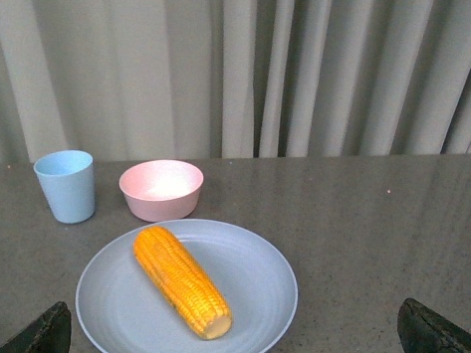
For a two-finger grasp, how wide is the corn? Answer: 4.6 cm
